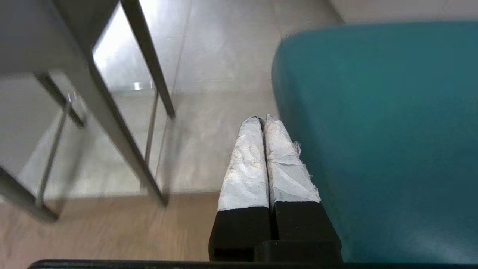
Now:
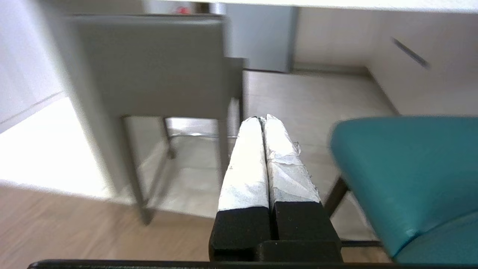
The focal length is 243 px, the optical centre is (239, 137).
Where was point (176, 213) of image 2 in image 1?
[93, 197]
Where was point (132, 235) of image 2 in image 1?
[35, 240]
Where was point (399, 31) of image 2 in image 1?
out of view
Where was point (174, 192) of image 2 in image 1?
[88, 171]
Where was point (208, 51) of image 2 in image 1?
out of view
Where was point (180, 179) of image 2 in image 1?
[95, 152]
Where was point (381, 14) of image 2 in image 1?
out of view
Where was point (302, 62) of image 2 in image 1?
out of view
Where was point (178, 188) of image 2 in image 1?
[93, 164]
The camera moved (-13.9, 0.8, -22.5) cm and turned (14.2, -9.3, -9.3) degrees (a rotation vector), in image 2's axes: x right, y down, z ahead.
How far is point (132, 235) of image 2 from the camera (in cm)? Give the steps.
In image 1: (35, 240)
Lens distortion: small
With the camera's turn undone = (35, 240) rotated by (-14.2, 9.3, 9.3) degrees = (57, 268)
Disparity in x = 57 - 132 = -75 px
Pixels from centre = 57 - 239 = -182 px
Depth = (focal length · move right - pixels from centre · move ahead) / disparity = (243 · (-13.9) - (-182) · (-22.5)) / (-75) = (-3377.7 - 4095) / (-75) = -7472.7 / (-75) = 99.6 cm
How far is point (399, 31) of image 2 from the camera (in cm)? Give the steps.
In image 1: out of view, so can't triangulate
Depth by eye ≈ 170.5 cm
